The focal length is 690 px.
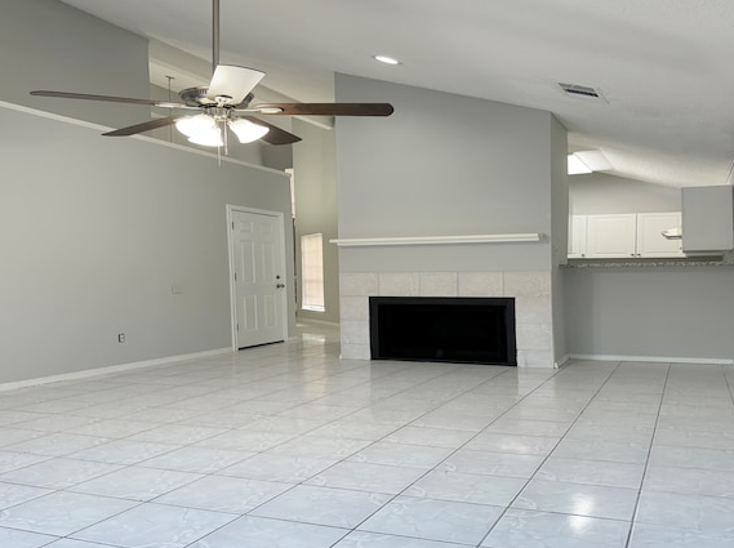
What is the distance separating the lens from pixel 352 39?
5.27 m

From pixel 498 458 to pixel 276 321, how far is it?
6.26 m

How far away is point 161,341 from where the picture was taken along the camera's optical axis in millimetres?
7428

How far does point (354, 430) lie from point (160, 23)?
15.2 feet

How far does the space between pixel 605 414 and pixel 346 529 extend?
253 cm

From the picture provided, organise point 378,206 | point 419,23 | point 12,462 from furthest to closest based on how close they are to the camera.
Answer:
point 378,206
point 419,23
point 12,462

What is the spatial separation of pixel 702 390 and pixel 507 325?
1.94 m

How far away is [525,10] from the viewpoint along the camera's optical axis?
3455 mm

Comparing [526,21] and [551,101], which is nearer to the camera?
[526,21]

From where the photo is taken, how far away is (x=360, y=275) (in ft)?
24.3

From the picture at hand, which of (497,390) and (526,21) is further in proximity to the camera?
(497,390)

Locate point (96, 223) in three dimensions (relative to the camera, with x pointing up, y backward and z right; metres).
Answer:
(0.49, -6.66, -2.64)

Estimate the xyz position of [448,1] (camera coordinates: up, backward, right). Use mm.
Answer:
(1463, -3728, 436)

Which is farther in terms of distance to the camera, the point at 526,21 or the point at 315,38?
the point at 315,38

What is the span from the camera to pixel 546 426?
4193 millimetres

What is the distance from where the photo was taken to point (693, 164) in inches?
283

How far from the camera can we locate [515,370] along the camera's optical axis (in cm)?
651

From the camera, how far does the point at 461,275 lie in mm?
6962

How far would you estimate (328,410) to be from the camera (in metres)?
4.73

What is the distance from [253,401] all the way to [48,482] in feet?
6.73

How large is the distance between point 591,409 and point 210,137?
10.0ft

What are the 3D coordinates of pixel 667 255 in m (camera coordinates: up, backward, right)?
(0.25, -9.70, 4.20)

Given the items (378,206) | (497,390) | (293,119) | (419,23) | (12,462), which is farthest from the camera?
(293,119)
